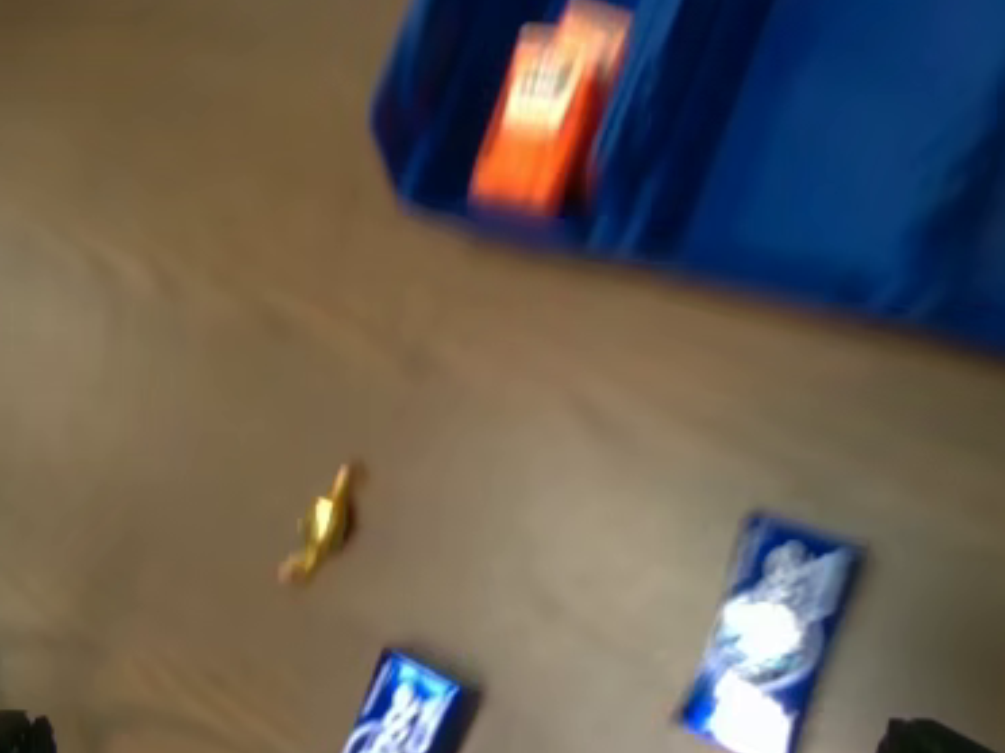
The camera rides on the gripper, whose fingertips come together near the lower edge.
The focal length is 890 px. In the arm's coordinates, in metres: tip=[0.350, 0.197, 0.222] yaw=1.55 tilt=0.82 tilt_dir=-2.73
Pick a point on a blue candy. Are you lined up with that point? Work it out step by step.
Blue candy: pixel (765, 640)
Spot straight below the gripper: (741, 691)
Offset right in the image: about 0.009 m
Offset up in the image: about 0.016 m
Image right, in the arm's axes = (cos(yaw), sin(yaw)) = (cos(1.55), sin(1.55)) = (0.021, 1.000)
Image up, in the arm's axes = (-sin(yaw), cos(yaw)) = (-1.000, 0.021)
Move = offset right * image right + offset up * image up = 0.009 * (0.021, 1.000) + 0.016 * (-1.000, 0.021) = (-0.016, 0.009) m
Target = tip + move = (0.350, 0.197) + (-0.016, 0.009) = (0.334, 0.206) m
Distance to move = sqrt((-0.016)^2 + 0.009^2) = 0.018 m
Lined up (within 0.02 m)? 0.018 < 0.02, so yes
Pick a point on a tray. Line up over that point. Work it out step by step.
Tray: pixel (965, 144)
Spot straight below the gripper: (741, 691)
Offset right in the image: about 0.083 m
Offset up in the image: about 0.189 m
Image right, in the arm's axes = (cos(yaw), sin(yaw)) = (cos(1.55), sin(1.55)) = (0.021, 1.000)
Image up, in the arm's axes = (-sin(yaw), cos(yaw)) = (-1.000, 0.021)
Move = offset right * image right + offset up * image up = 0.083 * (0.021, 1.000) + 0.189 * (-1.000, 0.021) = (-0.187, 0.087) m
Target = tip + move = (0.350, 0.197) + (-0.187, 0.087) = (0.163, 0.284) m
Distance to move = sqrt((-0.187)^2 + 0.087^2) = 0.206 m
Lined up already (within 0.02 m)? 0.206 >= 0.02, so no
